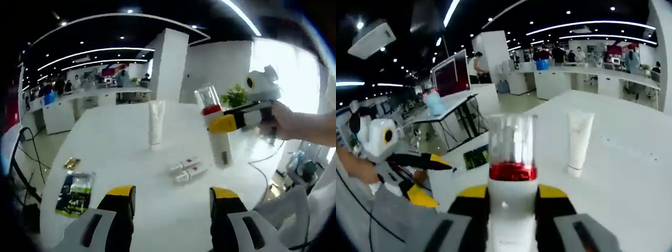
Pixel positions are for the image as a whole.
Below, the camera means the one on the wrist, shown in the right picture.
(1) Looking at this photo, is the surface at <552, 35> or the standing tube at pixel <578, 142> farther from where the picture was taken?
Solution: the surface at <552, 35>
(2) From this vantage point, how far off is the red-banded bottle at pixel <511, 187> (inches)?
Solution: 3.3 in
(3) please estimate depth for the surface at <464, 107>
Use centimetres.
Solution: 81.4 cm
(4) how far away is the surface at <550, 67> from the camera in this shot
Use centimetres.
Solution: 301.8 cm
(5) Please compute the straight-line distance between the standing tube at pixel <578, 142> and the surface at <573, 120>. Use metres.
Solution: 0.051 m
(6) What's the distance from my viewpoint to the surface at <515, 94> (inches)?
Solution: 154.9 in
